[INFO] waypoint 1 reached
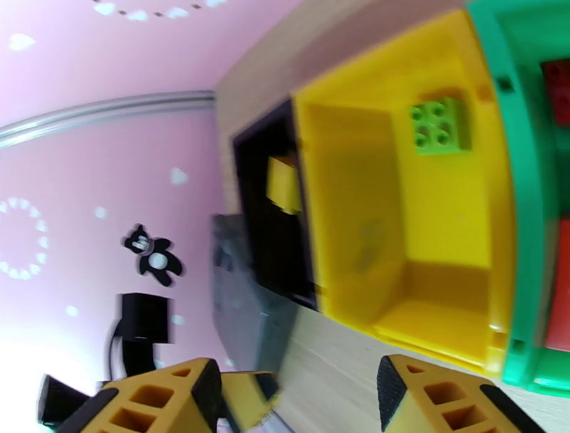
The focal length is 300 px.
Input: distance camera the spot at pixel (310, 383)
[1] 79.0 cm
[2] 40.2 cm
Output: [2]
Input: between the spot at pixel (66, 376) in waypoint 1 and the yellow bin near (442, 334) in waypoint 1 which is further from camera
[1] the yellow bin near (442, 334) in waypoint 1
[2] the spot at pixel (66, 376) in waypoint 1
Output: [2]
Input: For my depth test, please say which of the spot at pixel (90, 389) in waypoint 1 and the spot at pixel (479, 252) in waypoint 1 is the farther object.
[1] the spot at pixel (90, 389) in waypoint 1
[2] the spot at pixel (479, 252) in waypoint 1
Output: [1]
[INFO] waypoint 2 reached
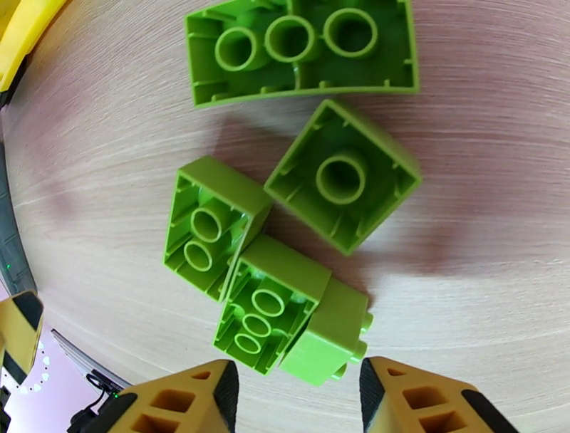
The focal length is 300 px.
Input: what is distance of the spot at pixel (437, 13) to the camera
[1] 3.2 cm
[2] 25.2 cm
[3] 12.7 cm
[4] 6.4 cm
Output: [4]
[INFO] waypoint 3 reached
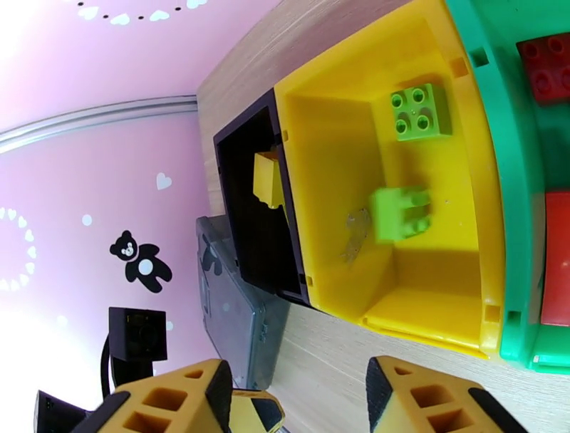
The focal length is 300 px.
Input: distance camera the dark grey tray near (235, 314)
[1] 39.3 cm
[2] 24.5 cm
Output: [1]
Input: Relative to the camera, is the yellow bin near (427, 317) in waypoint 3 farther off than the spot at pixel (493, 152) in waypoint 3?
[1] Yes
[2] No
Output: [1]
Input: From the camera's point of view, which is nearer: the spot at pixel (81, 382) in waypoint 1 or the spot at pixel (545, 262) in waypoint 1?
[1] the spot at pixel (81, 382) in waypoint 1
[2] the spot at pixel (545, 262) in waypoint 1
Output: [2]
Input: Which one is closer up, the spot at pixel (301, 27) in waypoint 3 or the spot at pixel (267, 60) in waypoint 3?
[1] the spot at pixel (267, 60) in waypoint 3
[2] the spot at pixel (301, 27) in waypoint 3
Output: [2]
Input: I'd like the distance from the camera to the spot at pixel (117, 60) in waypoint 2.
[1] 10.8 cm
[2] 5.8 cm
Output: [1]
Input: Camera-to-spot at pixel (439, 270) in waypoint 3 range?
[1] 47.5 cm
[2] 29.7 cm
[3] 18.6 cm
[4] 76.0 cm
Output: [3]
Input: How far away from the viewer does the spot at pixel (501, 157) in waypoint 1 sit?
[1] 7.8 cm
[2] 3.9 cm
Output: [1]
